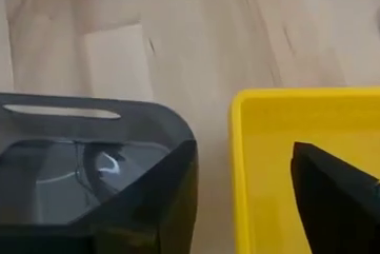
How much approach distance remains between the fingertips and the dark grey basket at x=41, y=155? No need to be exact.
Roughly 0.10 meters ahead of the tips.

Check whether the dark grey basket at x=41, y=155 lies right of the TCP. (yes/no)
no

